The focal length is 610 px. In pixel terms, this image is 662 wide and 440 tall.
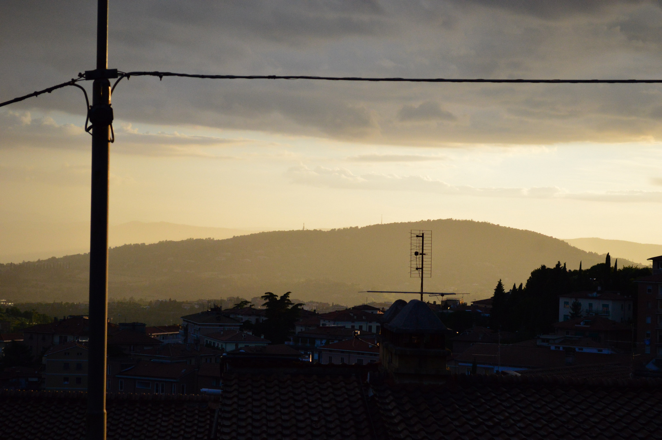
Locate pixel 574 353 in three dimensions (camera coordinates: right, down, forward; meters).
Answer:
(22.14, 12.15, 54.91)

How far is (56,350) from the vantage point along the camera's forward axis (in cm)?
5956

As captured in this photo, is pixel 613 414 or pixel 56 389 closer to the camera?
pixel 613 414

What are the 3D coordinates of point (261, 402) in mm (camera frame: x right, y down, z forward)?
(-1305, 3406, 11297)

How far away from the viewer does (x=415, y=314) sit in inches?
507

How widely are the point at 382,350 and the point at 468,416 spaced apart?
3.00 meters

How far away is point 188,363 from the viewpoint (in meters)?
63.1

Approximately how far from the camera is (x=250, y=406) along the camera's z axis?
11141 millimetres

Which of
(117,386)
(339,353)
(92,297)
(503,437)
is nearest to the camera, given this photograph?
(92,297)

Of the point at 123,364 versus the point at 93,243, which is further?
the point at 123,364

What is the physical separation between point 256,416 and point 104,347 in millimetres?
5067

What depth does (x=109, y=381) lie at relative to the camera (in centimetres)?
5547

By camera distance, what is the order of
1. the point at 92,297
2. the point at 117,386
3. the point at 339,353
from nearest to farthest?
the point at 92,297
the point at 117,386
the point at 339,353

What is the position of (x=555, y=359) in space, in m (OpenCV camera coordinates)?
(21.05, 13.03, 56.66)

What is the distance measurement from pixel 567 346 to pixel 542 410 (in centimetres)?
5303

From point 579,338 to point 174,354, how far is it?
148ft

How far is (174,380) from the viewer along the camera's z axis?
1975 inches

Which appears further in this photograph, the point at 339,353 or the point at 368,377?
the point at 339,353

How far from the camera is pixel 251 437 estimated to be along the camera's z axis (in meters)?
10.4

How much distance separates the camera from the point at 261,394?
37.8 feet

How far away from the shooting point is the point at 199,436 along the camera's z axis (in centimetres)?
1586

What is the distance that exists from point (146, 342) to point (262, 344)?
13855 mm

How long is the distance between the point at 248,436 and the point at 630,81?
8.22 metres
